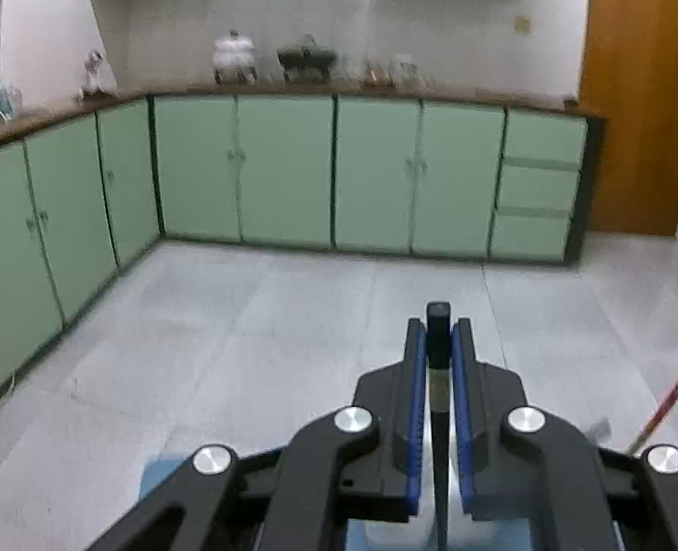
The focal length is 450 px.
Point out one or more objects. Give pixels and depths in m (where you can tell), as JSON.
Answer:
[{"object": "black chopstick", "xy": [439, 449]}, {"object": "white container", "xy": [398, 537], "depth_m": 0.394}]

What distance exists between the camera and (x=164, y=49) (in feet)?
7.640

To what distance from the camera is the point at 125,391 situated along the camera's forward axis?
1312 mm

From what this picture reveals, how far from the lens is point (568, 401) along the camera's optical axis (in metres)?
1.241

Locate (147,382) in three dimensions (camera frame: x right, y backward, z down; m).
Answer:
(-0.635, -1.359, 0.352)

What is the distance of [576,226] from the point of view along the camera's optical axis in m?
1.901

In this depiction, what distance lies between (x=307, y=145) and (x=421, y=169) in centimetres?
51.9

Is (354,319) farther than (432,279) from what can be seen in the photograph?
No

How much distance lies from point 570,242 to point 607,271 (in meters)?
0.286

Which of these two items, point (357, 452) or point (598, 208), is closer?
point (357, 452)

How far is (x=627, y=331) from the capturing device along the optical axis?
1522 millimetres

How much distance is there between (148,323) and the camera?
1.647m

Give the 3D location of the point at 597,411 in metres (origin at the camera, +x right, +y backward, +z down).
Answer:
(0.761, -1.177, 0.442)

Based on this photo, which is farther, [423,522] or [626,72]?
[626,72]

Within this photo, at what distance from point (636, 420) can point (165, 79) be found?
2.843 metres

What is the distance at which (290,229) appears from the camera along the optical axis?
2.148m

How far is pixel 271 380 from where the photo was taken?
1.403 m

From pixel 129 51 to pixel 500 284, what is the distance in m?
2.536
